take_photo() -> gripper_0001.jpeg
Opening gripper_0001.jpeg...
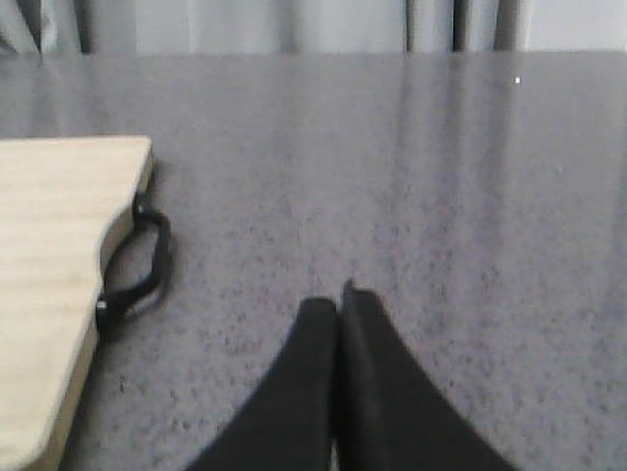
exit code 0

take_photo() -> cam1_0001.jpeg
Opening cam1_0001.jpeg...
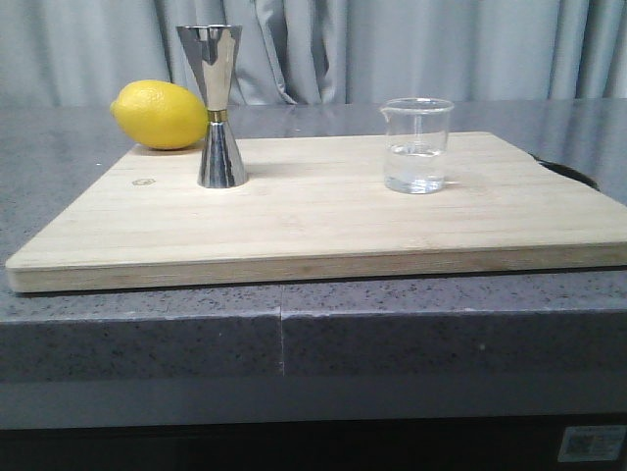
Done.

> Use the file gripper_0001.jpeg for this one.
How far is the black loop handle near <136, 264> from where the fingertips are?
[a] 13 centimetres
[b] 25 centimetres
b
